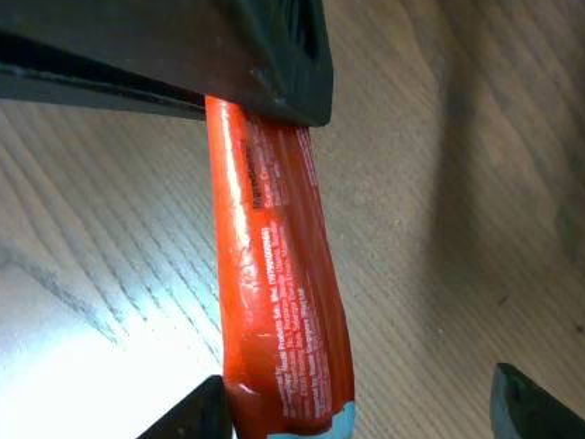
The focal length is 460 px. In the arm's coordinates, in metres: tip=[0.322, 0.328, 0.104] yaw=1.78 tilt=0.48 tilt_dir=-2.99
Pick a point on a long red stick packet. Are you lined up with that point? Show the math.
Long red stick packet: pixel (287, 348)
Spot straight below the gripper: (349, 410)
Offset right in the image ~ -0.011 m
Offset up in the image ~ 0.016 m
Image right, in the arm's axes = (cos(yaw), sin(yaw)) = (cos(1.78), sin(1.78)) = (-0.208, 0.978)
Image up, in the arm's axes = (-sin(yaw), cos(yaw)) = (-0.978, -0.208)
Move = offset right * image right + offset up * image up = -0.011 * (-0.208, 0.978) + 0.016 * (-0.978, -0.208) = (-0.013, -0.014) m
Target = tip + move = (0.322, 0.328) + (-0.013, -0.014) = (0.309, 0.314) m
Distance to move = sqrt((-0.013)**2 + (-0.014)**2) = 0.019 m
Lined up (within 0.02 m)? 0.019 < 0.02, so yes
